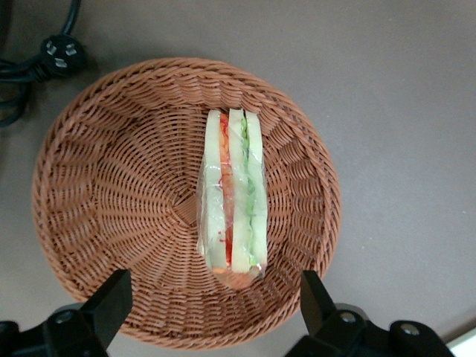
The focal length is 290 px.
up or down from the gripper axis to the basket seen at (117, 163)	up
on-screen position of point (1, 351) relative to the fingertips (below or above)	below
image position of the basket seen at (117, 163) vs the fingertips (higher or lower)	higher
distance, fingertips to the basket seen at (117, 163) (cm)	19.8
